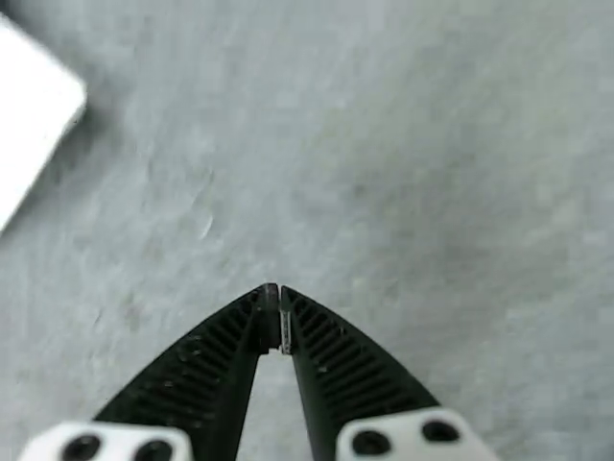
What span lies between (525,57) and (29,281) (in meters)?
0.304

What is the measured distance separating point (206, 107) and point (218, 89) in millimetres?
12

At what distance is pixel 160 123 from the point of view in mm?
236

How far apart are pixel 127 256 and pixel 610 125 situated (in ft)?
0.959

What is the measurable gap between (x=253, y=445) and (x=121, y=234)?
131mm

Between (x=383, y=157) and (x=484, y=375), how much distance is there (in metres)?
0.136

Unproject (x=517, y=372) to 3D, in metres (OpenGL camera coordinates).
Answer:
(0.126, -0.084, -0.250)

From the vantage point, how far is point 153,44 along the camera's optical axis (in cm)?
23.8

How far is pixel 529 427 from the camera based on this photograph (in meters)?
0.250

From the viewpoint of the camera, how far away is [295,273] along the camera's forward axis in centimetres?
23.8

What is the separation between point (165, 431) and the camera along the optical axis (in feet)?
0.242

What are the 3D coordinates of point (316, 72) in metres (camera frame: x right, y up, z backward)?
(0.012, 0.086, -0.246)

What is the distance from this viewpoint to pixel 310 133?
0.244 meters

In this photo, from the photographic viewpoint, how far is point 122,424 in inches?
3.06

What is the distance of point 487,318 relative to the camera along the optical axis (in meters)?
0.249

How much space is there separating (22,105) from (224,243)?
120 millimetres

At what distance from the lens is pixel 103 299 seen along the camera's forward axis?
22.7cm

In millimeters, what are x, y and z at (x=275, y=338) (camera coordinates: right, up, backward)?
(-5, -31, -119)
